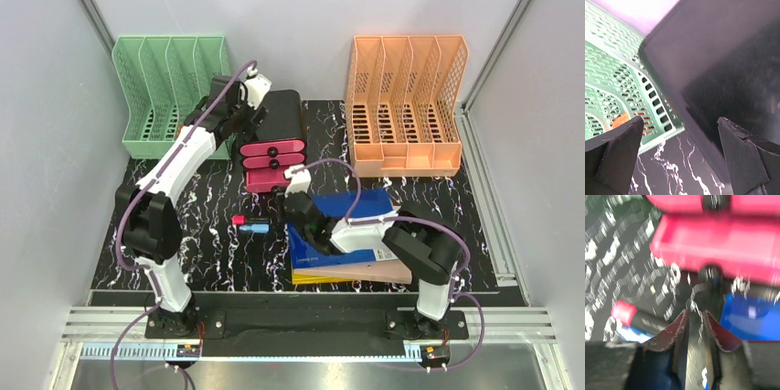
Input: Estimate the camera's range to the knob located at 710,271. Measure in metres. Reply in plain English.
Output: The image puts the knob located at 710,271 at a depth of 0.199 meters.
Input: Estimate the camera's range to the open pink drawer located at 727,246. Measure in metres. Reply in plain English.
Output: The image puts the open pink drawer located at 727,246 at a depth of 0.226 meters.
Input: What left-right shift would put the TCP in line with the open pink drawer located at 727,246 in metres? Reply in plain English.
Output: For the fingers to line up with the open pink drawer located at 727,246, the hand should shift 0.046 meters right.
